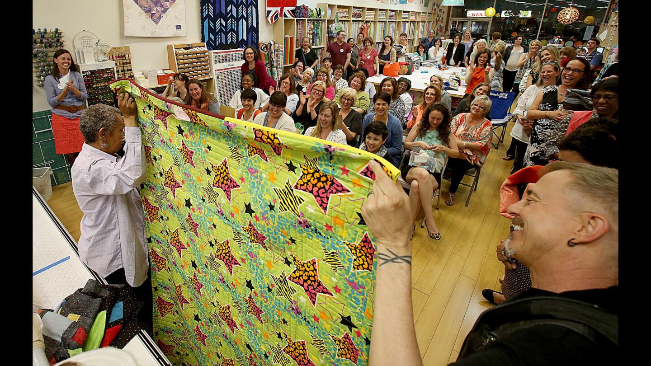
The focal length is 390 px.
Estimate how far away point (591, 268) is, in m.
1.108
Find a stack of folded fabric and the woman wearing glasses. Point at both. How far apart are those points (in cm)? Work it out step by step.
Stack of folded fabric: at (91, 321), depth ≈ 187.3 cm
Woman wearing glasses: at (470, 142), depth ≈ 393.2 cm
Gap in the image plane ≈ 278.9 cm
Depth gap = 393.2 - 187.3 = 205.9 cm
Distance = √(gap in the image plane² + depth gap²) = √(278.9² + 205.9²) = 346.7 cm
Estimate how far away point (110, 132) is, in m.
1.968
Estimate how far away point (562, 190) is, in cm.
118.2
